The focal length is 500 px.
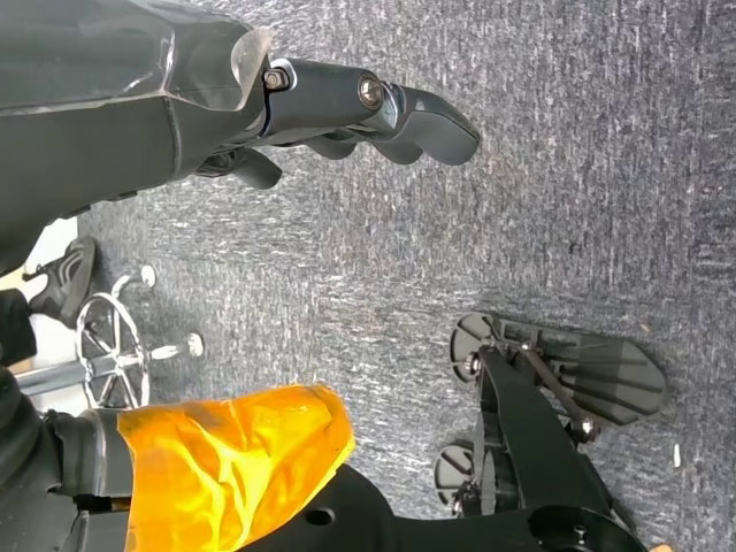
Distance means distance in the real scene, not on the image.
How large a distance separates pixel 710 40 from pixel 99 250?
1.034 metres

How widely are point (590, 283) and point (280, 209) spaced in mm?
417

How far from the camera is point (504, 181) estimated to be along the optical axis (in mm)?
531

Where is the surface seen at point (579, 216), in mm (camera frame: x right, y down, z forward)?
(202, -57, 495)

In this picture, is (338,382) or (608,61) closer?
(608,61)

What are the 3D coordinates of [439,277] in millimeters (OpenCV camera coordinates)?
(82, 2, 585)

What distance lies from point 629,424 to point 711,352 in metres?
0.098

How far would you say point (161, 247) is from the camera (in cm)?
88.1

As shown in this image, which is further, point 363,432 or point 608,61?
point 363,432

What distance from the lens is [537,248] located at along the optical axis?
0.520 metres

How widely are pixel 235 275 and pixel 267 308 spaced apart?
0.083m

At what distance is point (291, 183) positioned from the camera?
2.277 ft

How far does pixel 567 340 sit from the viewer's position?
504 millimetres

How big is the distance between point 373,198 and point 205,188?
32.5cm

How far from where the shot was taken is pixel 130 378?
3.209 ft

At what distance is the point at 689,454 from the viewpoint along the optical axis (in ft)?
1.536

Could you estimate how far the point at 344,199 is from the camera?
0.647m

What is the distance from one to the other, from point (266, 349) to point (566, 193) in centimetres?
47.7

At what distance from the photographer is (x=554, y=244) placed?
510mm

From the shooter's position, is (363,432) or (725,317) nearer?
(725,317)

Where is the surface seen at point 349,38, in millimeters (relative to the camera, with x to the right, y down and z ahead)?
(-24, -293, 614)
